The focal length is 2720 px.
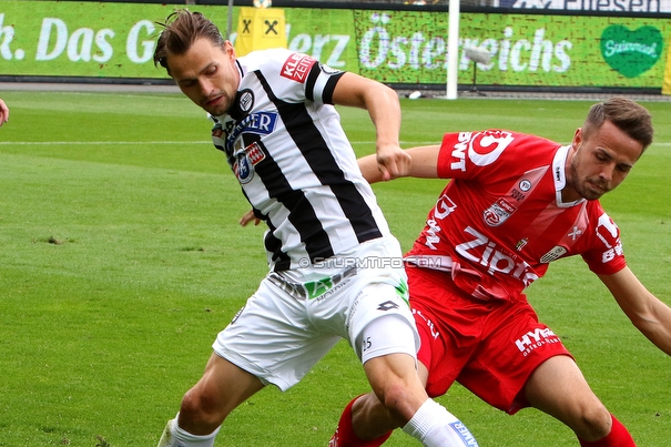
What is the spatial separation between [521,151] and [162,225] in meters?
14.1

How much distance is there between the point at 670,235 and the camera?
76.6ft

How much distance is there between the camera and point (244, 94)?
335 inches

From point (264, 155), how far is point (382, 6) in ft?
160

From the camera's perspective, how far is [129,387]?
1291 centimetres

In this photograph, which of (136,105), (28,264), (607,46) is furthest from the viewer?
(607,46)

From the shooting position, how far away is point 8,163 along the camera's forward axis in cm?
3071

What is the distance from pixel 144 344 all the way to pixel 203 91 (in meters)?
6.66

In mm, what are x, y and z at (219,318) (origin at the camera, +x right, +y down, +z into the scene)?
(-691, 566, 16113)

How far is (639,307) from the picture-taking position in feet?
30.2

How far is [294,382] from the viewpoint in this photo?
8582 millimetres

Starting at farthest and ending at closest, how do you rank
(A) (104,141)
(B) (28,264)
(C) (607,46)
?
1. (C) (607,46)
2. (A) (104,141)
3. (B) (28,264)

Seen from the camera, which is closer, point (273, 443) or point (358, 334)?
point (358, 334)

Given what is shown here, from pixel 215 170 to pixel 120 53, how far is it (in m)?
25.9

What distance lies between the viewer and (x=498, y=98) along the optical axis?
186 ft

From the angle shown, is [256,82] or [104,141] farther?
[104,141]

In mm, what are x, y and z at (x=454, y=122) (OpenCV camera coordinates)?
(1888, -1606, 43226)

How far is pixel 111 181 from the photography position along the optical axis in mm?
28324

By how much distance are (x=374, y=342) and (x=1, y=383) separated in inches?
208

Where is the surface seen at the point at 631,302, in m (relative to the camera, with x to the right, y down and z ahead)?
(1.01, 0.27, 9.22)

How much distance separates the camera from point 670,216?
2562 cm

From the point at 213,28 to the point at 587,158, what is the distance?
49.7 inches
